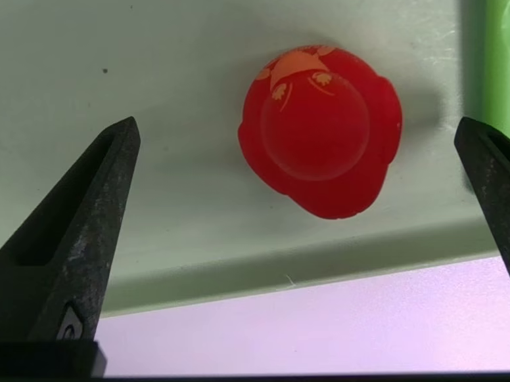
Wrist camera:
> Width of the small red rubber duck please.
4.8 cm
